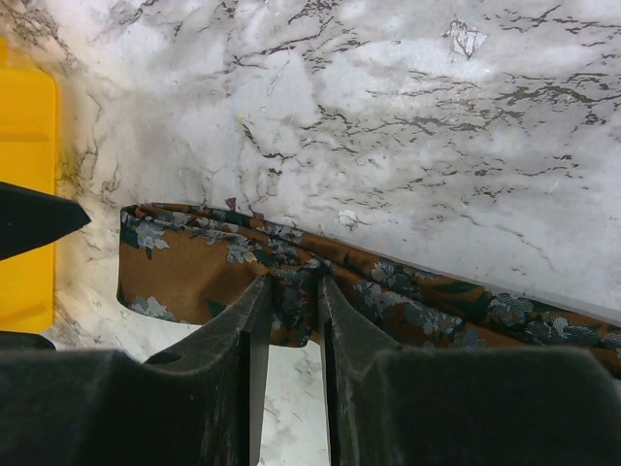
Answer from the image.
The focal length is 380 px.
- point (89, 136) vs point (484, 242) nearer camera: Point (484, 242)
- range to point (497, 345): 0.11 m
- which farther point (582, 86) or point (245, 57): Point (245, 57)
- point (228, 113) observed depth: 0.17 m
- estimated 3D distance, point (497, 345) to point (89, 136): 0.25 m
